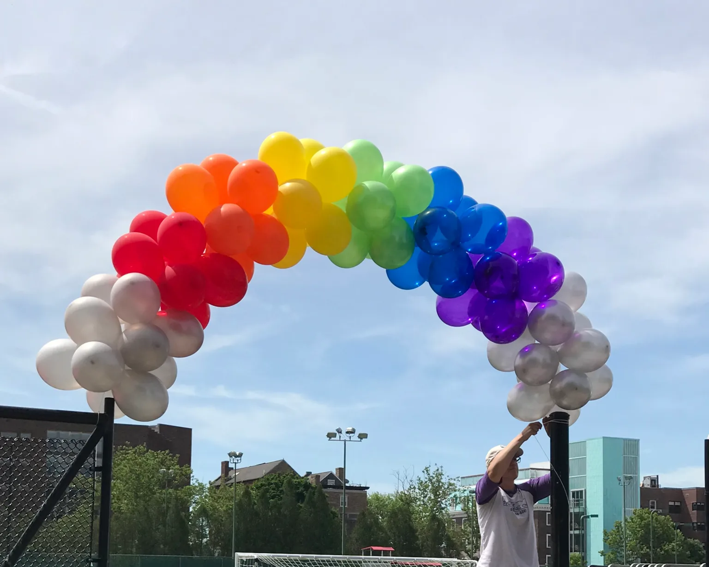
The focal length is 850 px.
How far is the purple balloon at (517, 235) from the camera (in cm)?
679.7
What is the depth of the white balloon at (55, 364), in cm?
557.0
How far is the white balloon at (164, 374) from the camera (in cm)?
600.4
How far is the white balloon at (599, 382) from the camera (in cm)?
666.0
